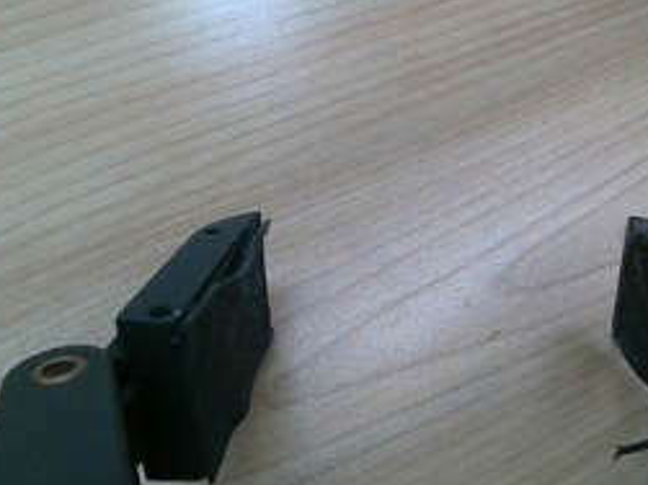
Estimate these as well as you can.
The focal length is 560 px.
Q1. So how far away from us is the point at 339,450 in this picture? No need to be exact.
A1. 97 mm

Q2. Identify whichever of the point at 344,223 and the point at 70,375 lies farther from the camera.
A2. the point at 344,223

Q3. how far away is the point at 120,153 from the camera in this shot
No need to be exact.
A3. 129 mm

